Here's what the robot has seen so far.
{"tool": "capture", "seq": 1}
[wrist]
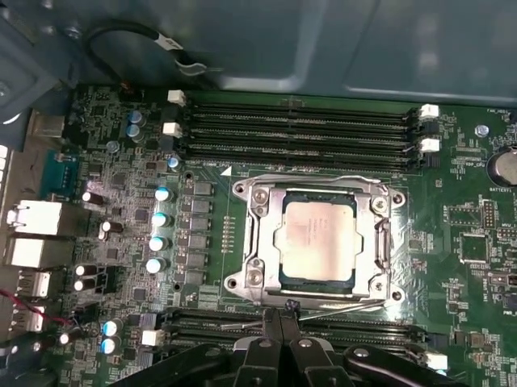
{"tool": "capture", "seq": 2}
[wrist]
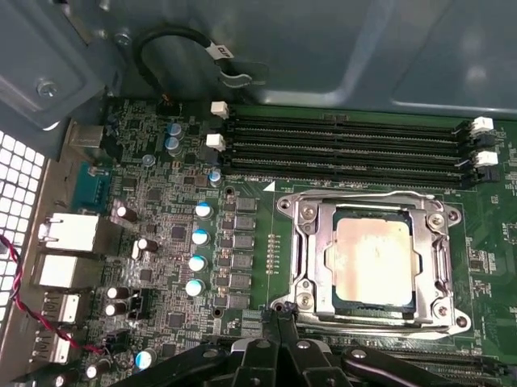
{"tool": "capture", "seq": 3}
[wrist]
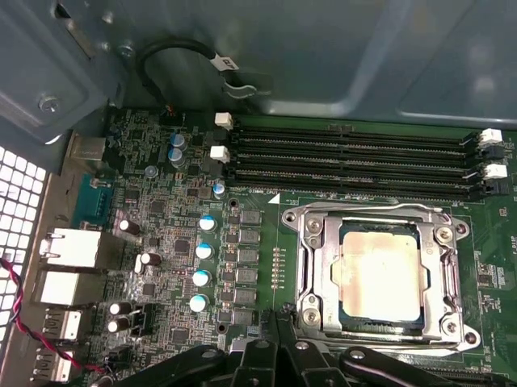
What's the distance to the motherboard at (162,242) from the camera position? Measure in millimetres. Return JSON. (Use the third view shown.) {"answer_mm": 178}
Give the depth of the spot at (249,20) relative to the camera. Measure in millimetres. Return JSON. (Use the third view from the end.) {"answer_mm": 148}
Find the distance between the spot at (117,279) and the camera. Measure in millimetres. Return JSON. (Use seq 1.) {"answer_mm": 189}
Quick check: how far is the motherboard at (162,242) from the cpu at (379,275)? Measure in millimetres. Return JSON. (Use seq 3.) {"answer_mm": 117}
